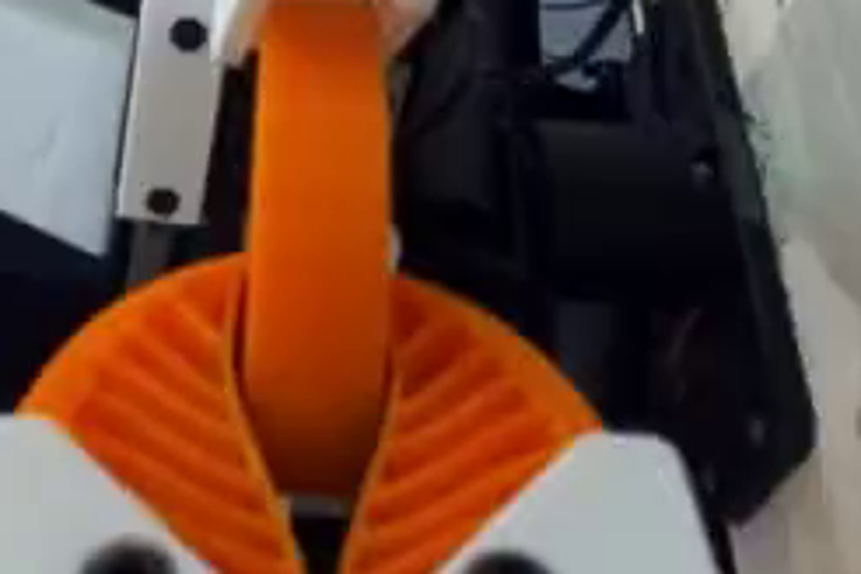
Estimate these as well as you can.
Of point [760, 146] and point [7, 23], point [760, 146] is lower.
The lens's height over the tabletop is 17.4cm.
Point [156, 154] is 19.0cm above the tabletop.
